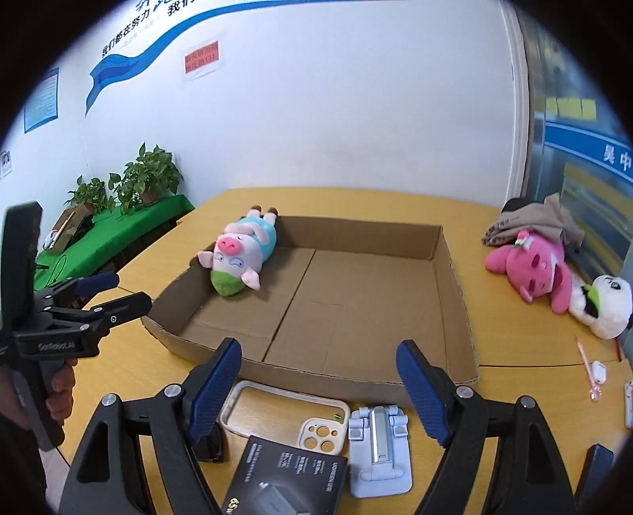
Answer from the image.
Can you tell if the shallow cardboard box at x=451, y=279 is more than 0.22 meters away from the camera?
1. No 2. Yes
2
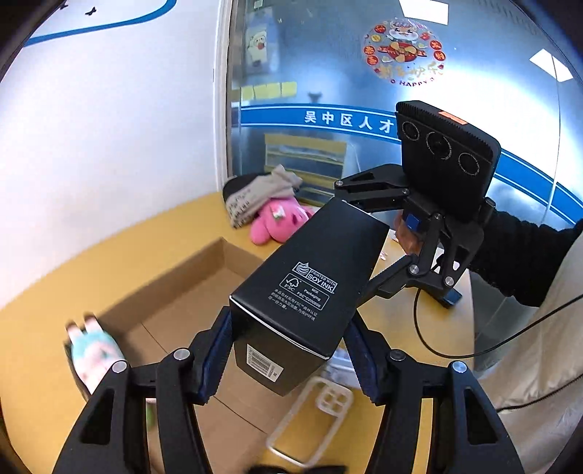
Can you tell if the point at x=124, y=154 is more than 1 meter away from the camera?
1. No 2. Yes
1
